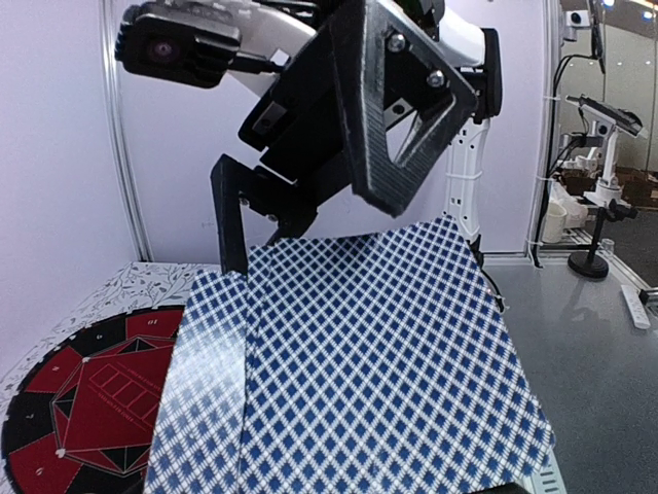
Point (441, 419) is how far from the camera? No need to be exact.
6cm
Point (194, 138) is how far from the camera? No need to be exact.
77cm
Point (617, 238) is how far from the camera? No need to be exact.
82cm
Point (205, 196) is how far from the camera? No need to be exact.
83cm
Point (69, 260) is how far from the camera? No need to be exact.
64cm
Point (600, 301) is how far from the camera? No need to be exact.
57cm
